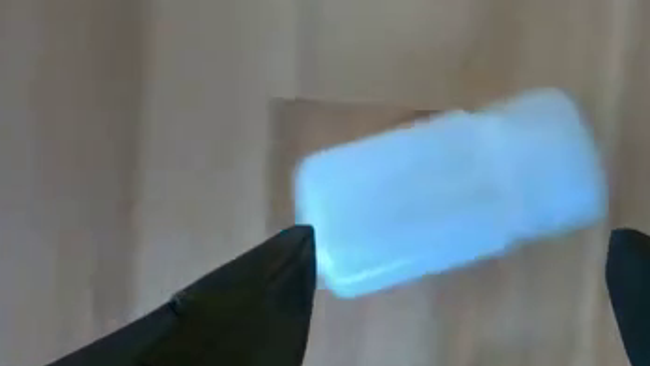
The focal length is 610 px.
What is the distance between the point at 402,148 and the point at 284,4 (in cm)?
4.7

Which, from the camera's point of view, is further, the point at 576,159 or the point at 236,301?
the point at 576,159

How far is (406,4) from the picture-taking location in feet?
0.50

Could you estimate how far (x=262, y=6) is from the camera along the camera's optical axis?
0.509 ft

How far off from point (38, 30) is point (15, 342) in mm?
84

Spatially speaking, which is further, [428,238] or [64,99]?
[64,99]

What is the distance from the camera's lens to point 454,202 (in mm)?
141

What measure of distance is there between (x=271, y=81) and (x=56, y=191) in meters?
0.06

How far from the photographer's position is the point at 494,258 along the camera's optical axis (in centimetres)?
16.1

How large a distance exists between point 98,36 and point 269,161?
0.174 ft

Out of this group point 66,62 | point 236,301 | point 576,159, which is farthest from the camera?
point 66,62

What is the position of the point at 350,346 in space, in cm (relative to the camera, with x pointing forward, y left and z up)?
(17.0, -0.7, -4.5)

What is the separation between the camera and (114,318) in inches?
6.88

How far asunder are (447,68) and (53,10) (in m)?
0.10

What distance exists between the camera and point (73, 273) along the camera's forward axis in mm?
173

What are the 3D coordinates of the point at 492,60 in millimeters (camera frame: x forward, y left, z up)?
(151, -43, 32)

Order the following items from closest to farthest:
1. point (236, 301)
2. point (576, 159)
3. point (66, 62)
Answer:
point (236, 301)
point (576, 159)
point (66, 62)

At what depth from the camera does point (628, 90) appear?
149mm

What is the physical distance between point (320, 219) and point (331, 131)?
0.083ft

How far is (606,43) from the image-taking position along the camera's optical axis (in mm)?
147

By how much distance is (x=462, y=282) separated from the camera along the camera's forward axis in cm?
16.3

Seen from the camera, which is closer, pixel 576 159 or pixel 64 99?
pixel 576 159

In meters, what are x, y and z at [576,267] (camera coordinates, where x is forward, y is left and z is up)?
(0.159, -0.069, -0.024)
